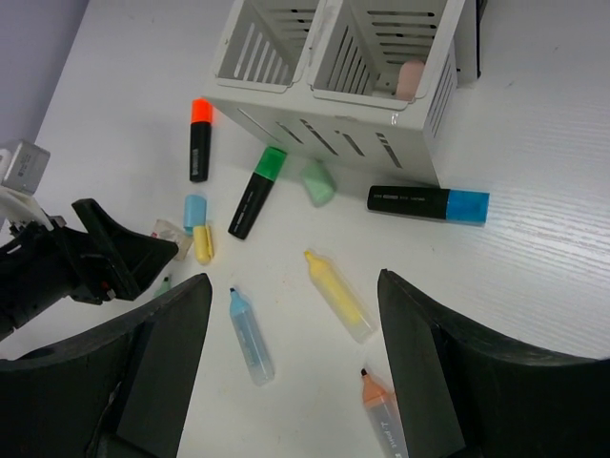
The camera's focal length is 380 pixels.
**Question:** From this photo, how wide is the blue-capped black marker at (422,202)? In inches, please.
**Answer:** 1.0 inches, roughly.

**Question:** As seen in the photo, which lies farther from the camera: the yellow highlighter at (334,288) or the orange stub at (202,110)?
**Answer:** The farther one is the orange stub.

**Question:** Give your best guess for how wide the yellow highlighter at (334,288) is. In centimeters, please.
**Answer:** About 2.6 centimeters across.

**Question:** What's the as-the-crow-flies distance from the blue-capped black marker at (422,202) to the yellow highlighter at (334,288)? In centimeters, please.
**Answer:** Looks like 11.2 centimeters.

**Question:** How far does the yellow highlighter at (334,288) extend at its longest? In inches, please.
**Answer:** 3.9 inches or so.

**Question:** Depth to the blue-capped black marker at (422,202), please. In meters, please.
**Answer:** 0.333 meters.

